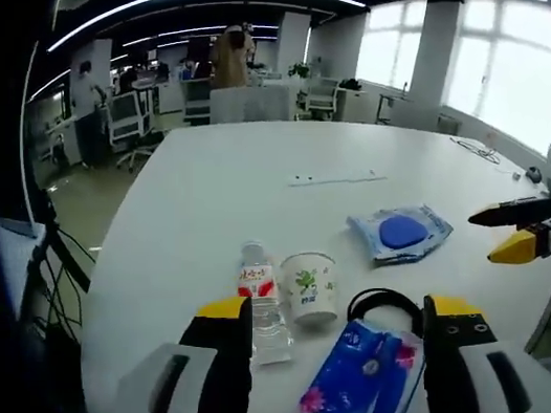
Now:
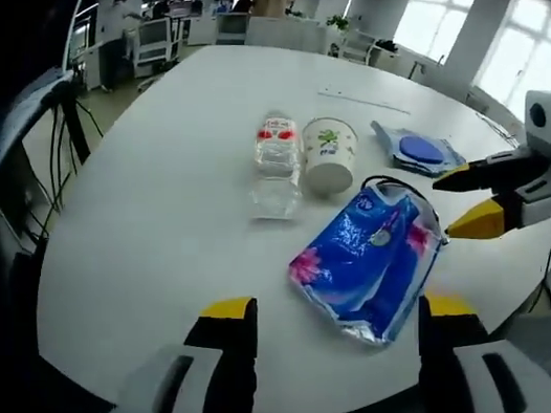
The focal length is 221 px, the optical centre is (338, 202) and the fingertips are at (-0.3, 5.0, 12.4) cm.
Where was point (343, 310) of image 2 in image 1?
out of view
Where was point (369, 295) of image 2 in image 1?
out of view
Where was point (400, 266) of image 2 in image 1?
[391, 386]
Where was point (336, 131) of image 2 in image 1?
[312, 270]
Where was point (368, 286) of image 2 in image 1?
[365, 408]
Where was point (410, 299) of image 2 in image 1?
[404, 403]
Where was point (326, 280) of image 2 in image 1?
[331, 409]
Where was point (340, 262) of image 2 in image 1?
[339, 393]
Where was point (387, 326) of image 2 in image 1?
out of view
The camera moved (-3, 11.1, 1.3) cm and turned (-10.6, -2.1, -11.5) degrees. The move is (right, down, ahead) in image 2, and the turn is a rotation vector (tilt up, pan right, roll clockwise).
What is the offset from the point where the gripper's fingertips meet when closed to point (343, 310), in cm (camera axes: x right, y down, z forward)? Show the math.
Same point in image 1: out of view, so can't triangulate
Depth ≈ 14.9 cm
Right of the camera ≈ 0.4 cm
Down from the camera ≈ 8.0 cm
Offset = (right, down, depth) − fingertips = (0.4, 8.0, 14.9) − (-0.3, 5.0, 12.4) = (0.7, 3.0, 2.5) cm
Would the fingertips close on that exact spot? no
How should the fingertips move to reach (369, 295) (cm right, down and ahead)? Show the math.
Same point in image 1: out of view, so can't triangulate
Depth ≈ 16.1 cm
Right of the camera ≈ 2.4 cm
Down from the camera ≈ 7.2 cm
Offset = (right, down, depth) − fingertips = (2.4, 7.2, 16.1) − (-0.3, 5.0, 12.4) = (2.7, 2.2, 3.7) cm
Would the fingertips close on that exact spot? no
